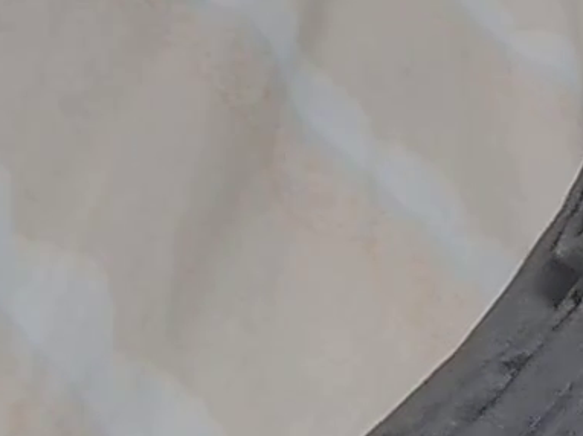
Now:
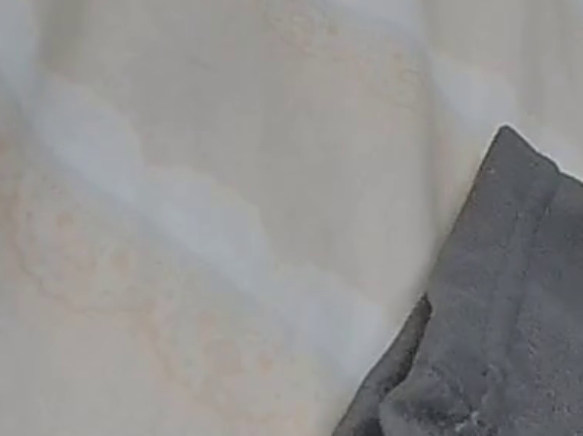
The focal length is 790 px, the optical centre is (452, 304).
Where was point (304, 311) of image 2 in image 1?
[490, 270]
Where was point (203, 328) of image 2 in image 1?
[414, 266]
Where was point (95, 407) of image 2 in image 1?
[329, 305]
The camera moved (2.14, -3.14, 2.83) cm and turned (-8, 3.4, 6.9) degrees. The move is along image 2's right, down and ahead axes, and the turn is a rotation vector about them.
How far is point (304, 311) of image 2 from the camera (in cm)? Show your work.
Same point in image 1: (490, 270)
Lens distortion: small
Without the rotation = (490, 270) rotated by (8, -3.4, -6.9) degrees = (432, 157)
Parallax in y = 157 - 311 = -154 px
Pixels from centre = 157 - 304 = -147 px
Depth = (focal length * move down - pixels from centre * move ahead) / parallax = (790 * (-3.14) - (-147) * 2.83) / (-154) = (-2480.6 - (-416.01)) / (-154) = -2064.59 / (-154) = 13.4 cm
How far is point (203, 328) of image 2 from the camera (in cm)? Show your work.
Same point in image 1: (414, 266)
Lens distortion: too large to triangulate
Depth ~ 12.4 cm
